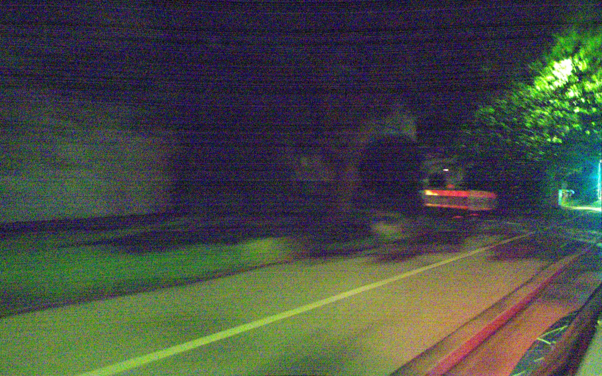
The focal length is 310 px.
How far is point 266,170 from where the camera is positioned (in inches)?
452

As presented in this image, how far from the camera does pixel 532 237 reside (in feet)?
27.4

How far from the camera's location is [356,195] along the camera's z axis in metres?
22.3

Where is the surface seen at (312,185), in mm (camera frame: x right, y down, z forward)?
(1247, 111, 24925)

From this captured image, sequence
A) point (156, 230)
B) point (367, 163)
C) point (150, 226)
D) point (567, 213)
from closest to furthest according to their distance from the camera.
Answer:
point (156, 230), point (150, 226), point (567, 213), point (367, 163)

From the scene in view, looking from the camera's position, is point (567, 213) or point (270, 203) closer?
point (270, 203)

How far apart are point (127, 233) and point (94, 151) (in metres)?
4.98

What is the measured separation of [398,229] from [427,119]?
38.8ft

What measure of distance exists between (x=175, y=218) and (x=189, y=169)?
5.76 ft

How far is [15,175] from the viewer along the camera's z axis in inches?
377

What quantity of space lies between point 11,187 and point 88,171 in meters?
2.06

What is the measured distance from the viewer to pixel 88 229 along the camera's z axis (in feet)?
28.2

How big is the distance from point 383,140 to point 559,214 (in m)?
9.84

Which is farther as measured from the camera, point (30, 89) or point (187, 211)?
point (187, 211)

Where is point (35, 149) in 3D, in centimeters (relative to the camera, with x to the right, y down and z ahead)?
(-831, -107, 991)

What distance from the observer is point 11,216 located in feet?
31.3

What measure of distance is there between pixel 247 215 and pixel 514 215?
11506mm

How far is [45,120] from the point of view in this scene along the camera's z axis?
33.0 ft

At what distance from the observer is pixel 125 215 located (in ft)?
37.1

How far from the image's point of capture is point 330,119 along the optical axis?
989 centimetres

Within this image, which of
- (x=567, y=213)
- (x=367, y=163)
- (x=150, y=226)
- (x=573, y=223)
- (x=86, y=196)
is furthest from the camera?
(x=367, y=163)

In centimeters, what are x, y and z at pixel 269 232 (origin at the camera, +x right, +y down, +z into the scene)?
(-74, 124, 825)

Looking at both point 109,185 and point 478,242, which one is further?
point 109,185
